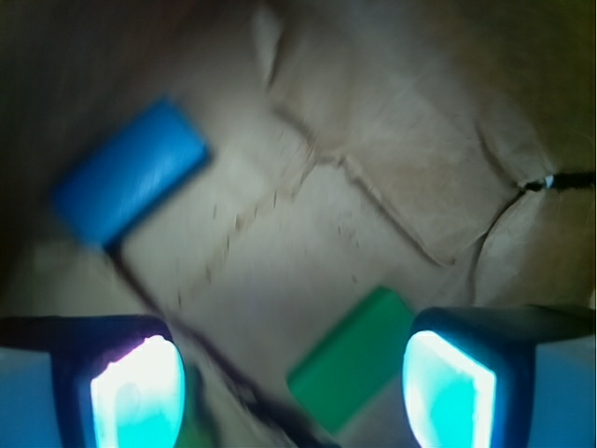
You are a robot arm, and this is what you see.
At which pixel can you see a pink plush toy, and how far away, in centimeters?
Not found.

Could you tell me whether the green block would fit into a gap 2 centimetres wide?
No.

